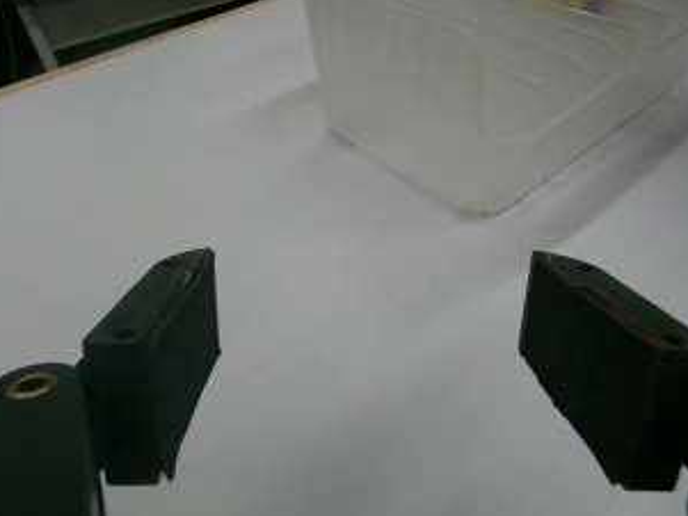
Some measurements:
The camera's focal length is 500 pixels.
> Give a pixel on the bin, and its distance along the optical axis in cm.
<501, 85>, 31.8 cm
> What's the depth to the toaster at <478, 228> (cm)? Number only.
Not in frame.
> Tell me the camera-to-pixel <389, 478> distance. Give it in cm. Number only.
16.6
